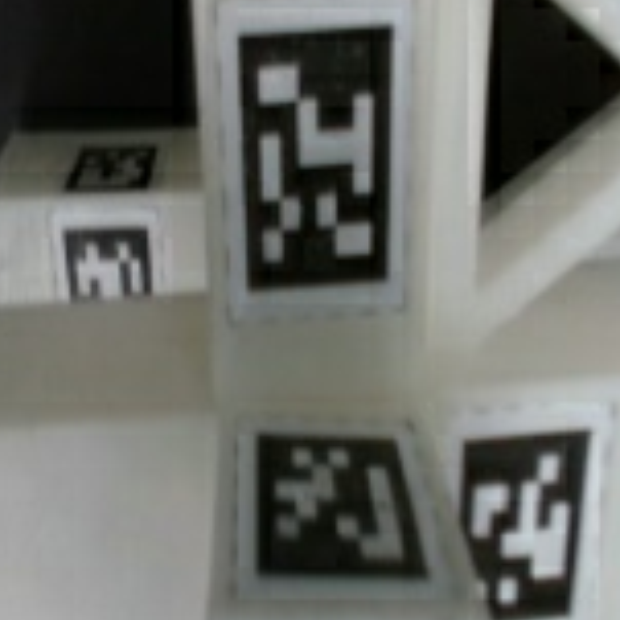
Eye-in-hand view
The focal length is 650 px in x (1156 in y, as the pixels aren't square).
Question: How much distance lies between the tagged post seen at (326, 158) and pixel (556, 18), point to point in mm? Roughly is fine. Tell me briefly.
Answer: That's roughly 121mm.

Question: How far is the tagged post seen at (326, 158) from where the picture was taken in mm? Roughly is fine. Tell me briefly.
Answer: That's 89mm.

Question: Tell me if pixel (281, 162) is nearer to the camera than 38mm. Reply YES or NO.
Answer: NO

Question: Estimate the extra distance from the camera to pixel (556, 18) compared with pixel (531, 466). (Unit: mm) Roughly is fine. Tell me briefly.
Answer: Around 83mm deeper.

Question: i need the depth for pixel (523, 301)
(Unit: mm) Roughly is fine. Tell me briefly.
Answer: Somewhere near 99mm.

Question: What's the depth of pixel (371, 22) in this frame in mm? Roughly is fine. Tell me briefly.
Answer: It's about 86mm away.

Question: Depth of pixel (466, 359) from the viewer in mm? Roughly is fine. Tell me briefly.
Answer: Roughly 100mm.

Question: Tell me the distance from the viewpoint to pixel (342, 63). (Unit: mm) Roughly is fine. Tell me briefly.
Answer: That's 87mm.

